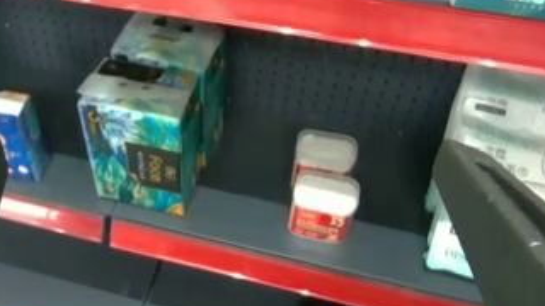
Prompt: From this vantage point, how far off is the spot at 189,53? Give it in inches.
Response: about 27.8 inches

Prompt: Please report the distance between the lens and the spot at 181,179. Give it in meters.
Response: about 0.700 meters

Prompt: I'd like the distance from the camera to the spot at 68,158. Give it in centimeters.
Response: about 79.2 centimeters

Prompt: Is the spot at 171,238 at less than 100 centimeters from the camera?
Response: yes

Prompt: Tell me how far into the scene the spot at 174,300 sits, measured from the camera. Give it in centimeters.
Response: about 101.8 centimeters

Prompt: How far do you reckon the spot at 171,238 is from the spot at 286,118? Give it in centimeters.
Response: about 29.2 centimeters

